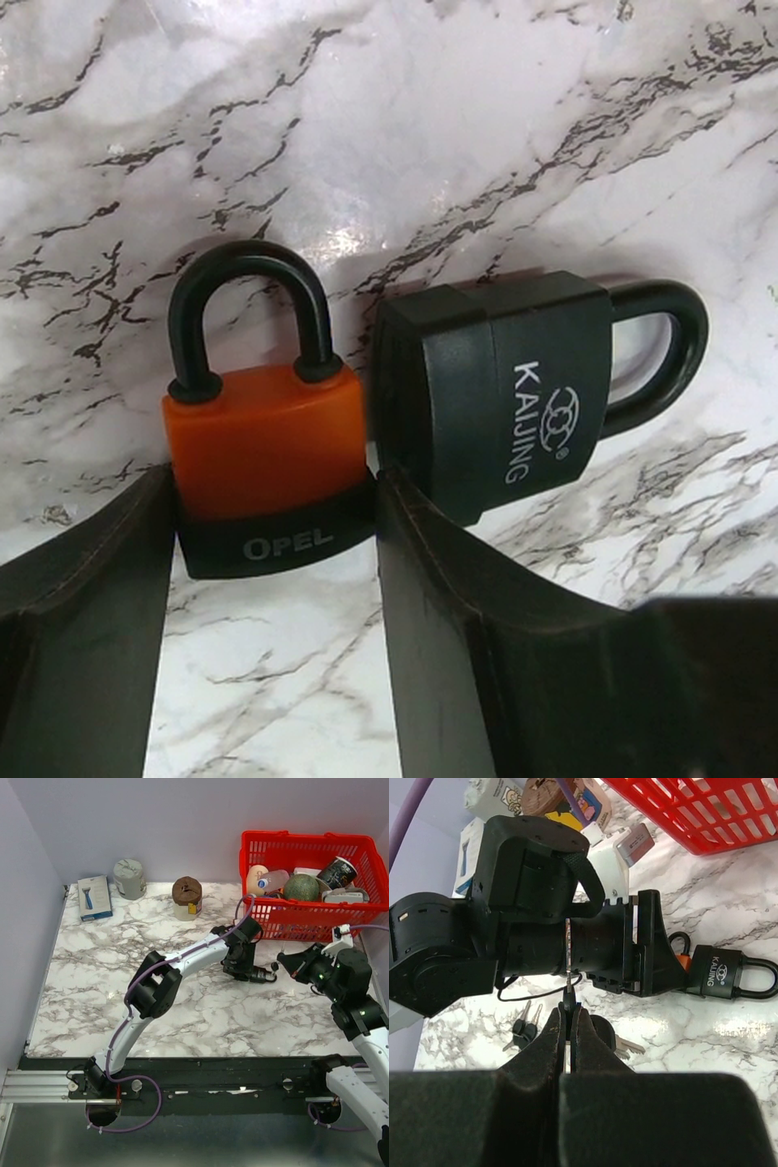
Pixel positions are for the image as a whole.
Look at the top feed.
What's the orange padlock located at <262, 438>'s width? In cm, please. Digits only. 4.1
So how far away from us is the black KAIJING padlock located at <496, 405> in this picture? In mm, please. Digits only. 132
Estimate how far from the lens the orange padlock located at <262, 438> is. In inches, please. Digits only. 5.2
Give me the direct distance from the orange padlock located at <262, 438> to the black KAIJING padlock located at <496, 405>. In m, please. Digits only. 0.049
